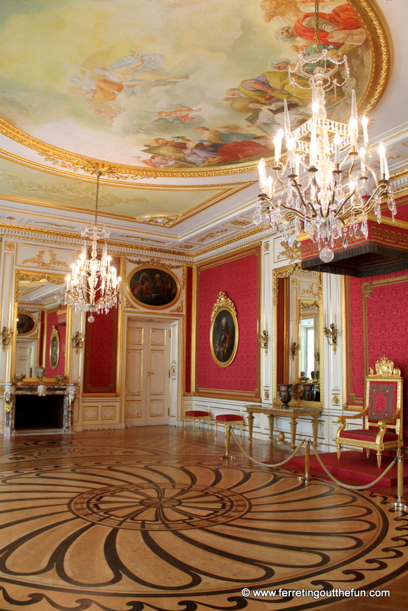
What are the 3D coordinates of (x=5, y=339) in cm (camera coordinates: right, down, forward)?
(-416, 71, 1021)

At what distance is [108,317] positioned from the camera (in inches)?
457

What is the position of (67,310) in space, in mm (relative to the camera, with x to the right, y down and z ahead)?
(-3072, 103, 11000)

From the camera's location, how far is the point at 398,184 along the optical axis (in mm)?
7461

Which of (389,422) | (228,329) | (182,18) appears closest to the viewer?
(182,18)

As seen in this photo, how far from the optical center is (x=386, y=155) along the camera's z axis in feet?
22.4

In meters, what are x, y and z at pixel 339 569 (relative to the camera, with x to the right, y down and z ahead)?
(0.93, 1.80, 3.33)

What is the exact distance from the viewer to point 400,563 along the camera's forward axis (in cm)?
347

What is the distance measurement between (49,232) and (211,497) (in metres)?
7.66

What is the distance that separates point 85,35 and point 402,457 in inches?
204

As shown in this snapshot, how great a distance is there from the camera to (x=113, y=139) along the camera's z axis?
22.7ft

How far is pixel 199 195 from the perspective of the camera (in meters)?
9.06

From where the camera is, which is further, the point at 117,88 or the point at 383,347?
the point at 383,347

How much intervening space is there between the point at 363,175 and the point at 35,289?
8.21 metres

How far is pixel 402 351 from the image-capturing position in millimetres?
7199

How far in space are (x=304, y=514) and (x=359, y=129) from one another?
4799 millimetres

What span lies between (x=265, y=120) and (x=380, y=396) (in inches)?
165

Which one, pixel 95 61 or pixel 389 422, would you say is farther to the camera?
pixel 389 422

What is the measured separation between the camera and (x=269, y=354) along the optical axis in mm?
9953

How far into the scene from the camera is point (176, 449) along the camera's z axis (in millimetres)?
8375

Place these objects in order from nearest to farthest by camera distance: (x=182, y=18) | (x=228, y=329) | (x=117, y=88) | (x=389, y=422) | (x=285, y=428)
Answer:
1. (x=182, y=18)
2. (x=117, y=88)
3. (x=389, y=422)
4. (x=285, y=428)
5. (x=228, y=329)

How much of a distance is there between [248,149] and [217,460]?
4.64 m

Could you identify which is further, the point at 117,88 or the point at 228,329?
the point at 228,329
